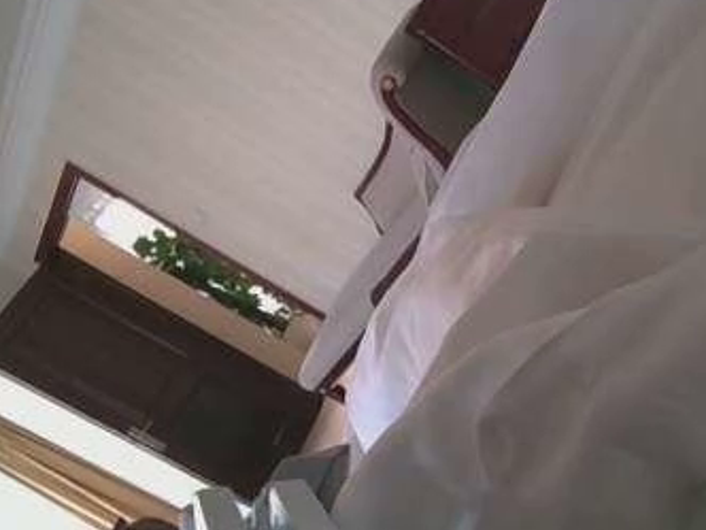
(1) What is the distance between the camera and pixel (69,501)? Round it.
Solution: ~484 centimeters.
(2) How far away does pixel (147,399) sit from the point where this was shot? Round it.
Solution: ~507 centimeters.
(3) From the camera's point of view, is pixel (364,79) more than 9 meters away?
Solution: No.
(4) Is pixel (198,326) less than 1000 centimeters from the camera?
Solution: Yes.
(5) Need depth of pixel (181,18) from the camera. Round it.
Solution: ~401 centimeters.
